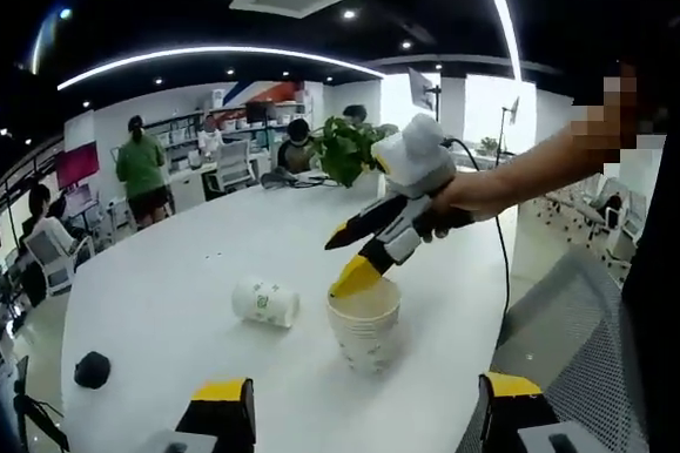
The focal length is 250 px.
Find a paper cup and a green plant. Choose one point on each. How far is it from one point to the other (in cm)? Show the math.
Paper cup: pixel (362, 317), depth ≈ 24.4 cm
Green plant: pixel (343, 143), depth ≈ 74.9 cm
Difference in the image plane ≈ 45.2 cm
Depth difference = 74.9 - 24.4 = 50.5 cm
Straight-line distance = sqrt(difference in the image plane^2 + depth difference^2) = sqrt(45.2^2 + 50.5^2) = 67.8 cm
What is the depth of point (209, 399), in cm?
7.3
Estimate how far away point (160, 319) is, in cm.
33.4
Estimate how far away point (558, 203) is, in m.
2.957
